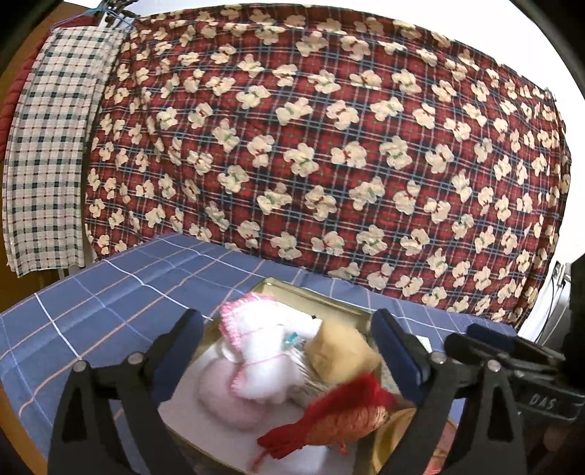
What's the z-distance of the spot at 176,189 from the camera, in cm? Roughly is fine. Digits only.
57
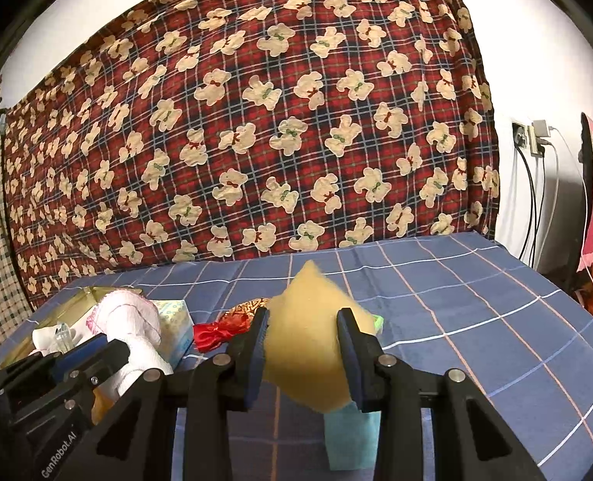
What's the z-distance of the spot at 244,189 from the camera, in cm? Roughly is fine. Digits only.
45
